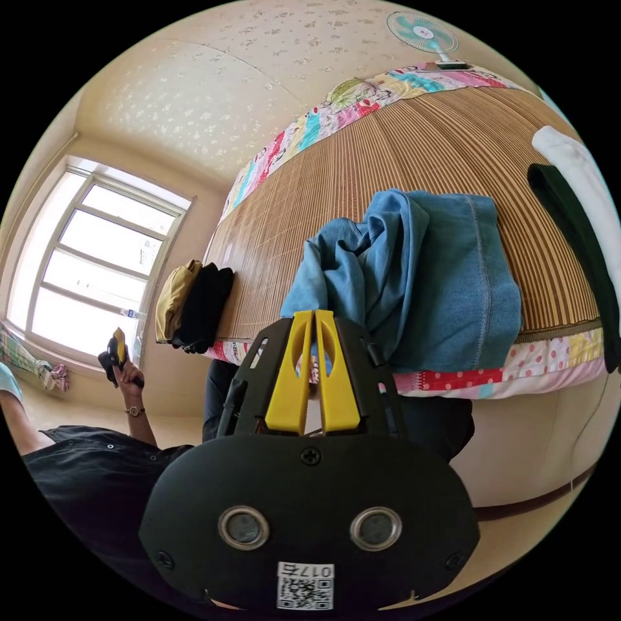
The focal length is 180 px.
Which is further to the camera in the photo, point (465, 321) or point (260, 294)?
point (260, 294)

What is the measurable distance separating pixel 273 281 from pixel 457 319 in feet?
1.446

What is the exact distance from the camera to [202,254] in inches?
63.63

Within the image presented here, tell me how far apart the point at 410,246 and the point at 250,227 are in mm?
778

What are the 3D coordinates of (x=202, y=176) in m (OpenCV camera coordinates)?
(-1.256, -1.596, 1.485)

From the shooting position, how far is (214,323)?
0.688 meters

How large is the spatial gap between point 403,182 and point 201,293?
74.3 centimetres

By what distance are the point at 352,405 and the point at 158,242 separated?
7.622 feet

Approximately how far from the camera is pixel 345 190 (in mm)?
406

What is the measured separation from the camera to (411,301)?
0.202 m

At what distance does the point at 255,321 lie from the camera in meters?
0.507

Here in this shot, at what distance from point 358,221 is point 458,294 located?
26.7cm

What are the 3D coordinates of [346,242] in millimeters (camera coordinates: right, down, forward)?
(55, -119, 277)

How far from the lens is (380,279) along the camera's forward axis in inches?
7.92

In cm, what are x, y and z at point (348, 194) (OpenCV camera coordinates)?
(9.1, -30.7, 39.3)

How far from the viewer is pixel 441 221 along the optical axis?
18.5 centimetres

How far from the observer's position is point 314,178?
1.718ft

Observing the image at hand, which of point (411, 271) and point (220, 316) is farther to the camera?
point (220, 316)

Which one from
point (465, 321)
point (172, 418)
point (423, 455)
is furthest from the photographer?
point (172, 418)

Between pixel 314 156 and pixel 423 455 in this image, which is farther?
pixel 314 156

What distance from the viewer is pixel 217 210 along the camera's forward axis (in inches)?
66.85

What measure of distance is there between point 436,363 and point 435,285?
93 mm

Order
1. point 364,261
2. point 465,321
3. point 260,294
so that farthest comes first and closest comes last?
1. point 260,294
2. point 364,261
3. point 465,321
